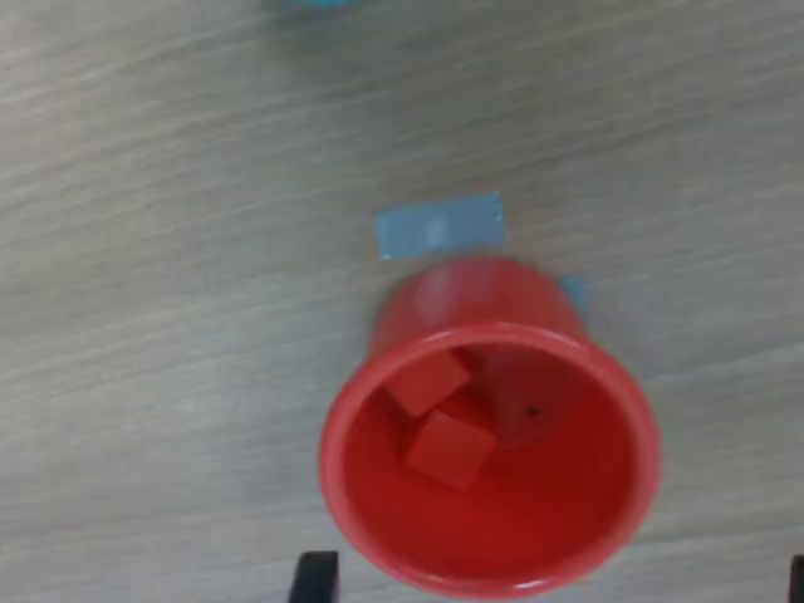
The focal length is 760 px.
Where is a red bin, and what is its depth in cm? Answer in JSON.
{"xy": [491, 457], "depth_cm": 28.9}
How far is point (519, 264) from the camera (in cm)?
26.5
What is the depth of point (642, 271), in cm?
26.8
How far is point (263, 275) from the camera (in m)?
0.274
